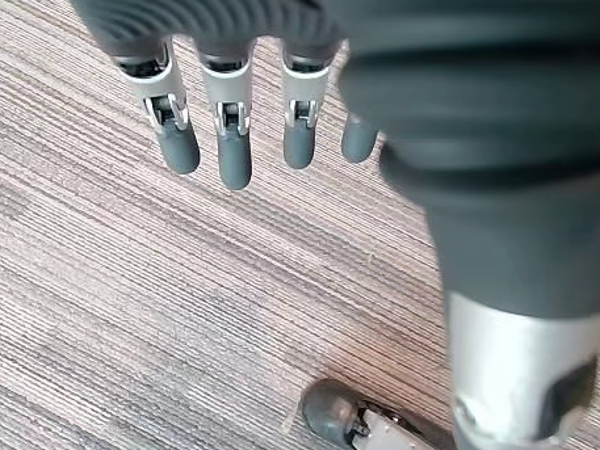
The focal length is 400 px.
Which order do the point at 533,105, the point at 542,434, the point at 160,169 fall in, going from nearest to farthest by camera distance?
1. the point at 533,105
2. the point at 542,434
3. the point at 160,169

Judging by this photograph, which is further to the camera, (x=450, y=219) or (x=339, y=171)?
(x=339, y=171)

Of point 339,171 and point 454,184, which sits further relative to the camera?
point 339,171

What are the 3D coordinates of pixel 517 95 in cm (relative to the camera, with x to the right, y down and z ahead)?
(2.0, -1.2, 3.9)

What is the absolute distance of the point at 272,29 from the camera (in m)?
0.08

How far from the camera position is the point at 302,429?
414 millimetres

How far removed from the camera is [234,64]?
4.80 inches

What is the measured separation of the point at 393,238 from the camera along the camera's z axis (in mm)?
482

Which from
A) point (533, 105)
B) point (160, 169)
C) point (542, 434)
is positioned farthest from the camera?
point (160, 169)

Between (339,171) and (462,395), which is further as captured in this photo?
(339,171)

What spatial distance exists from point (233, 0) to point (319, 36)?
2.0cm

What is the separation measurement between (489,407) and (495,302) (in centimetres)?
2.5

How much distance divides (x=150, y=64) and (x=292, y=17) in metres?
0.05

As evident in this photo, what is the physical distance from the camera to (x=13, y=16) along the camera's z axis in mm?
468

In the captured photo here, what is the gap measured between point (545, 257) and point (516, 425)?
1.48 inches

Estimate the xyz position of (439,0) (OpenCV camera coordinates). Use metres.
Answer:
(0.013, -0.021, 0.040)

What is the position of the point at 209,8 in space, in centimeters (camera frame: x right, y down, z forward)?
(-1.7, -4.0, 7.3)

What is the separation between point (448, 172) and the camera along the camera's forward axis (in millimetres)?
53

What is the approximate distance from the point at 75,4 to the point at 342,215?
418 mm

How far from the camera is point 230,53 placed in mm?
100

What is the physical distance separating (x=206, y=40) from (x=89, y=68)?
48.0 centimetres

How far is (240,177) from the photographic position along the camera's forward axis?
0.584 feet

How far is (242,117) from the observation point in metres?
0.15
